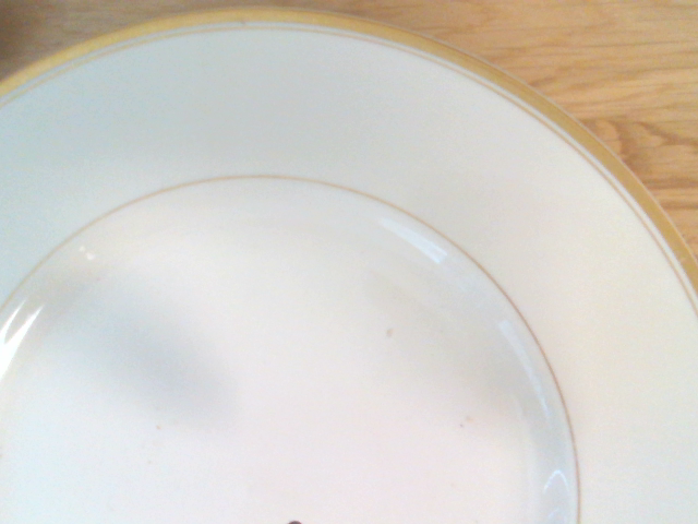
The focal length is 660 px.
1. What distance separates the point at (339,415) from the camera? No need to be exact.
The camera sees the point at (339,415) at a depth of 8in.
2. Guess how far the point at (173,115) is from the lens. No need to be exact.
The camera sees the point at (173,115) at a depth of 7in.
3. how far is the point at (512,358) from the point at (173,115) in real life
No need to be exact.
The segment joining the point at (173,115) and the point at (512,358) has a length of 5in.
